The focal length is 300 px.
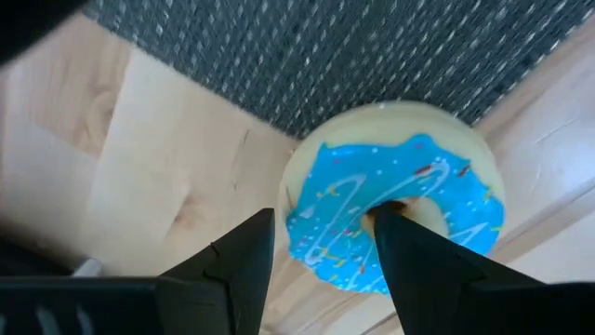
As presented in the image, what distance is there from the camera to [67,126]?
0.143 m

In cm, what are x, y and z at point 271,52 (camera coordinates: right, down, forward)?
(-1.0, -4.3, 10.9)

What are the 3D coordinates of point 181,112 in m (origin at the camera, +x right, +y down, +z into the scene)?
(-0.051, -0.025, 0.129)

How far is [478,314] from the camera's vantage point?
0.172 feet

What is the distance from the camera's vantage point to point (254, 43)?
109 millimetres

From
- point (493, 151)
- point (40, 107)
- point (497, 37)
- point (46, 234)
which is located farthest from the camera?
point (46, 234)

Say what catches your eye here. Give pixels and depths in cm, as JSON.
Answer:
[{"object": "blue-iced donut", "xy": [372, 172], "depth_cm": 9.7}]

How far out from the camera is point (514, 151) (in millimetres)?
116

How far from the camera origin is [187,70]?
11.8 cm

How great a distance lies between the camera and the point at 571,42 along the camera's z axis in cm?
9.4

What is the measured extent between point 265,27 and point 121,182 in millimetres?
114

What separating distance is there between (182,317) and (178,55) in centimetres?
10.3

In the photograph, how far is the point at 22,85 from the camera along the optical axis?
0.134m

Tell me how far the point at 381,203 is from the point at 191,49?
0.294ft

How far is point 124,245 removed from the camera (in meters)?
0.189

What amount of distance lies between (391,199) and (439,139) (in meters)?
0.024

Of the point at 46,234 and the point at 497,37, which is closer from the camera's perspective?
the point at 497,37

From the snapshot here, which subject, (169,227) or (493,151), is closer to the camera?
(493,151)
